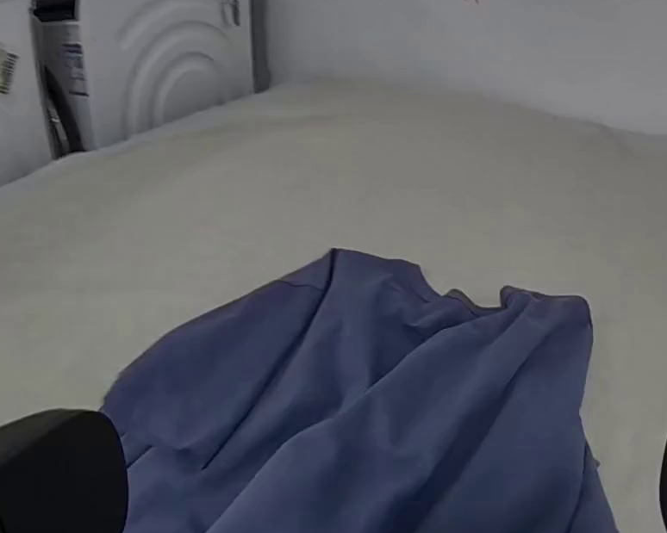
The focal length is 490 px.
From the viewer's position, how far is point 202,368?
0.375 metres

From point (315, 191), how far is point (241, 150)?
0.205m

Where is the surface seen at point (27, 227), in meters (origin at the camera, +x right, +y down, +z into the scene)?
(-0.412, -0.034, 0.580)

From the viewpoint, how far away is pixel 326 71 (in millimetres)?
1331

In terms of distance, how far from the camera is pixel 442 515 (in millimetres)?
265

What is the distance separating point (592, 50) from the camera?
3.061 ft

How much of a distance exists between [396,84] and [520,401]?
1000mm

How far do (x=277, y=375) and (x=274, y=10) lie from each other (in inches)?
49.77

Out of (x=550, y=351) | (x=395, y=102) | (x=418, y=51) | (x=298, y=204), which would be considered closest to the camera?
(x=550, y=351)

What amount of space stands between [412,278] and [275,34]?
115.3cm

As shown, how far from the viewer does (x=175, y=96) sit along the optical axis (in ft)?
3.552

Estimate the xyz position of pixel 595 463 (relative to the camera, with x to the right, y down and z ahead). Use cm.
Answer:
(17.3, 14.5, 29.2)

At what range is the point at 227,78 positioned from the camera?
1223 millimetres

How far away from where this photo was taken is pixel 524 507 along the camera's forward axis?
0.255 m

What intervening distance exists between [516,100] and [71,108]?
1034 mm

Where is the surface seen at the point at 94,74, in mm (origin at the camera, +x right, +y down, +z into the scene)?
(-496, -363, 867)

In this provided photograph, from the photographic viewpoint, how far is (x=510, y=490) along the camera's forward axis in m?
0.264

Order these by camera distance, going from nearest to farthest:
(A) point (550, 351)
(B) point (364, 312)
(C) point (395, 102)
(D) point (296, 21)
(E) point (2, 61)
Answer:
1. (A) point (550, 351)
2. (B) point (364, 312)
3. (E) point (2, 61)
4. (C) point (395, 102)
5. (D) point (296, 21)

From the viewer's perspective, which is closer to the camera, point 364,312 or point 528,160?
point 364,312

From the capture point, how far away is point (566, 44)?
0.960 m

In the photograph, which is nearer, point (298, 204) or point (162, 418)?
point (162, 418)

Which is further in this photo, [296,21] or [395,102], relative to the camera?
[296,21]

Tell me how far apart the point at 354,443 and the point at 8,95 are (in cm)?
83.7
